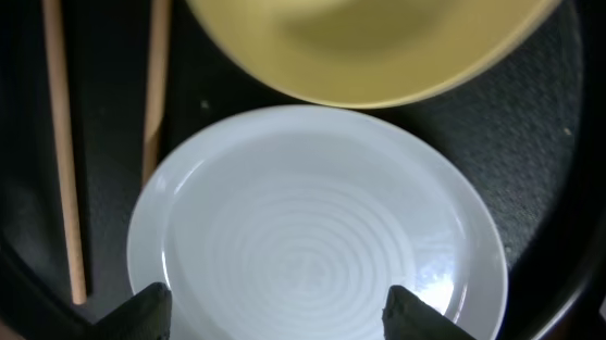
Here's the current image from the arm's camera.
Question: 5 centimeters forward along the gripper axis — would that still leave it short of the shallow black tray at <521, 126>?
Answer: Yes.

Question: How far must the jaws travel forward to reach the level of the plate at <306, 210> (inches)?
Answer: About 3.4 inches.

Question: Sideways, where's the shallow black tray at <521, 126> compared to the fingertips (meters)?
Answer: 0.106 meters to the right.

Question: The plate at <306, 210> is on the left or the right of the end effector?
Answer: Right.

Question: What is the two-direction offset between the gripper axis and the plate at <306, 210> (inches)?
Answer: 0.6 inches to the right, 0.8 inches down.

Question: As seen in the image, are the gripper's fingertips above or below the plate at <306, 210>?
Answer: Below.

